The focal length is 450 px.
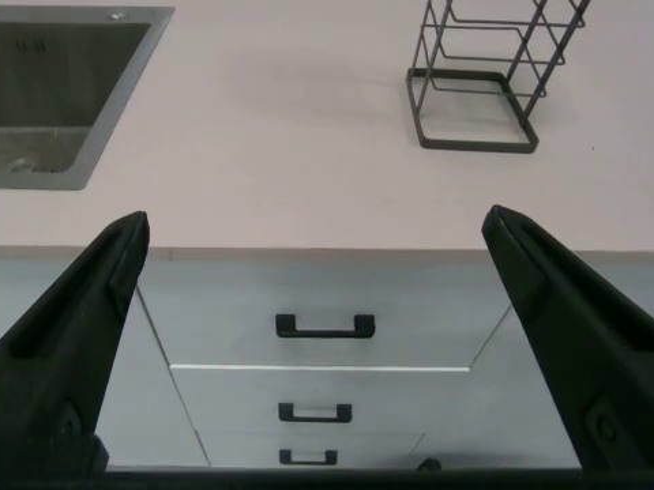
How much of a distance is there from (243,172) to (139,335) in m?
0.205

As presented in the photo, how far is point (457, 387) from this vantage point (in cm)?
57.0

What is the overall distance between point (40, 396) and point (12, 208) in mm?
351

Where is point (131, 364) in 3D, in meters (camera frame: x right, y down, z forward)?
(-0.225, 0.137, 0.488)

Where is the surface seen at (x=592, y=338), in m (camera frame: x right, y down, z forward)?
(0.050, 0.018, 0.088)

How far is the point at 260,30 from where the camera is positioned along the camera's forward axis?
609mm

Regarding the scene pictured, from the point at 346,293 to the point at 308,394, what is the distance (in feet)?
0.747

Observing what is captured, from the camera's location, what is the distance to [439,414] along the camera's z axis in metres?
0.643

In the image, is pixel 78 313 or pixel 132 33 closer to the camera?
pixel 78 313

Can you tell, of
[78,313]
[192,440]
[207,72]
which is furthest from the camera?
[192,440]

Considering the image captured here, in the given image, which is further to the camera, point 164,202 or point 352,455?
point 352,455

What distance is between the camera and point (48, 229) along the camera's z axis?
0.328 meters

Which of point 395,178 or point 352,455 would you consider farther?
point 352,455

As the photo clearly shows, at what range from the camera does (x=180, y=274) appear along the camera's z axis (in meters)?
0.359

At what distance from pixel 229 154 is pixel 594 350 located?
0.362 metres

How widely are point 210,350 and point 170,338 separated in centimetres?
4.5

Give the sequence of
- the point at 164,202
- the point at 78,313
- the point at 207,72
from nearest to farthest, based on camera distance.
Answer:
the point at 78,313, the point at 164,202, the point at 207,72

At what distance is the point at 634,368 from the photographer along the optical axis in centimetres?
7.9

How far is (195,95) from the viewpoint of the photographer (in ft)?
1.562

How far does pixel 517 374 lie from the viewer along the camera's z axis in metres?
0.556

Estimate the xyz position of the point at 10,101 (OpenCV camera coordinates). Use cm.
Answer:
(-50.5, -23.0, 66.3)

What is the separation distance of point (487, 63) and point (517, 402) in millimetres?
446

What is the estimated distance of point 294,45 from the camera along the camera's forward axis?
0.578 metres
